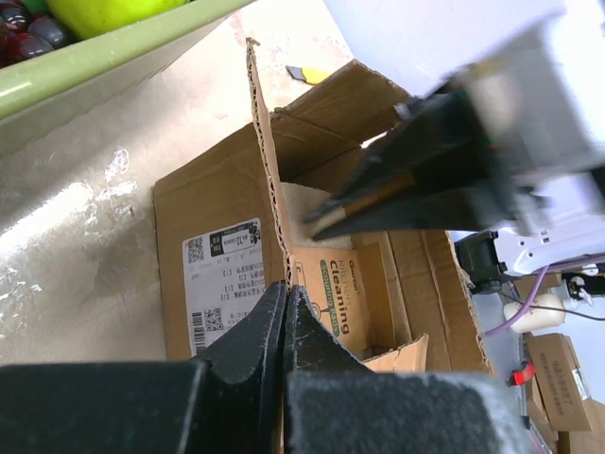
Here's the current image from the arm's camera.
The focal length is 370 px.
Question: If the camera's axes are x right, y down, z forward, what are the coordinates of the white label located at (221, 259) relative to the camera, in millimeters?
Answer: (-49, 17, 208)

